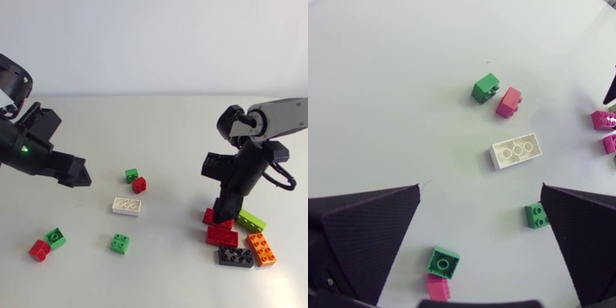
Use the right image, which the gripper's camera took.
> Estimate the white large brick at (515, 151)'s real width, not how big it looks in the image.
Around 1.3 inches
> please estimate depth for the white large brick at (515, 151)
Around 10.0 inches
